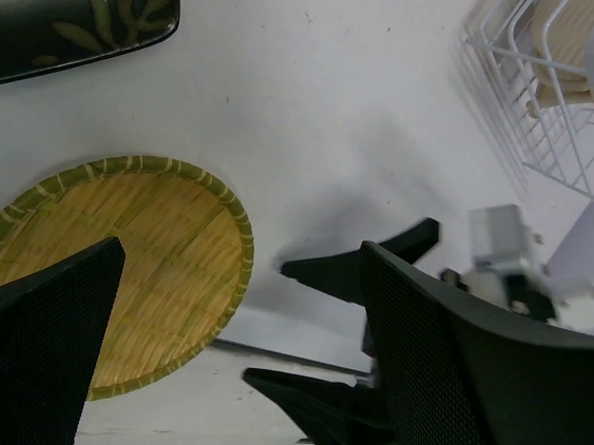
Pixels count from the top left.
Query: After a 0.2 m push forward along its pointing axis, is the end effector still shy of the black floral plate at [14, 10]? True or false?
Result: False.
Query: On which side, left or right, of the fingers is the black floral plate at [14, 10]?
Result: Left, as far as I can tell.
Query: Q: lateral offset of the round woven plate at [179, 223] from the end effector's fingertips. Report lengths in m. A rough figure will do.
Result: Close to 0.04 m left.
